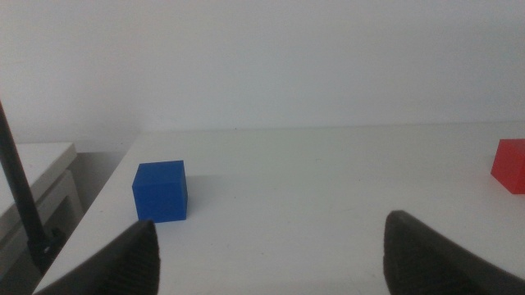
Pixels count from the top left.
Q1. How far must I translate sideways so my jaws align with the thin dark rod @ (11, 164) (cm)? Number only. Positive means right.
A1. -27.5

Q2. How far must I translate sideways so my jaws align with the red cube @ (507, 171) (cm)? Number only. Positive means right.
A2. +29.8

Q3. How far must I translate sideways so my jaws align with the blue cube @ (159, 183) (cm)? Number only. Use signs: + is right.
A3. -11.4

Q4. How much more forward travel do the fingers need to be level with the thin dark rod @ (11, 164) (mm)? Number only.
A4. 272

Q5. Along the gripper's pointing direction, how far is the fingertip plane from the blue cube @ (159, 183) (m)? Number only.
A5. 0.257

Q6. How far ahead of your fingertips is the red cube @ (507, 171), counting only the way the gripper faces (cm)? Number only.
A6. 31.1

